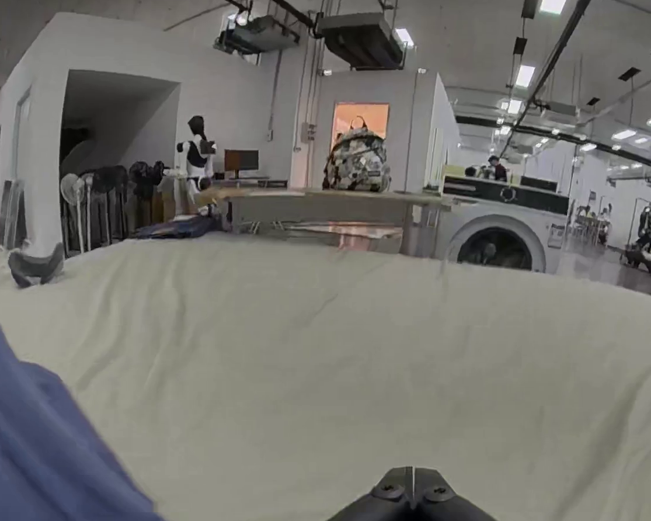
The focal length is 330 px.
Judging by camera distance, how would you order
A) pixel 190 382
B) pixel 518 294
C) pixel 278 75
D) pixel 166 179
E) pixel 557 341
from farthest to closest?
pixel 278 75 → pixel 166 179 → pixel 518 294 → pixel 557 341 → pixel 190 382

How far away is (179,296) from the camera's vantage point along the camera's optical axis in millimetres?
591

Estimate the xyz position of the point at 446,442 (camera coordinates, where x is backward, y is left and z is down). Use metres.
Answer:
(-0.248, -0.102, 0.160)

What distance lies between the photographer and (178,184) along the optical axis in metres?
5.021

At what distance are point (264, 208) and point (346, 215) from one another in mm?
308

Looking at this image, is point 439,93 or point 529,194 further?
point 439,93

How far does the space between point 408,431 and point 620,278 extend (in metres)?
5.412

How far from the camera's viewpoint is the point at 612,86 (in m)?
5.559

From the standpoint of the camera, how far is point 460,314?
51.6 cm

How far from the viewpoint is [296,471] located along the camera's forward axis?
0.231 meters

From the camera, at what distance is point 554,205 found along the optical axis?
3.923 feet

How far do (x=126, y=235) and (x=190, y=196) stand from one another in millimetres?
1533

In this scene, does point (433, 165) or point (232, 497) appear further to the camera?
point (433, 165)

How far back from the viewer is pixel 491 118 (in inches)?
283.02

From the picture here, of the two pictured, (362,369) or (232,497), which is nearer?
(232,497)

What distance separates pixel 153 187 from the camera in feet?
14.839

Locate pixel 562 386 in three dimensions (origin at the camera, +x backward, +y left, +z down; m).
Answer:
(-0.304, -0.280, 0.145)

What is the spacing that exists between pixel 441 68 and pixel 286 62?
4.006 m

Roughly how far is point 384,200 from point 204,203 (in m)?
0.640

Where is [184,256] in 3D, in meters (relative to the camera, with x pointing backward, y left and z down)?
(-0.880, 0.389, -0.023)

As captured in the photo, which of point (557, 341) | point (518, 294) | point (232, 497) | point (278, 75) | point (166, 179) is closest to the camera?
point (232, 497)

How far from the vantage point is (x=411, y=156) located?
241.74 inches

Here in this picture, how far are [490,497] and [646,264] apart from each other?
6707 mm
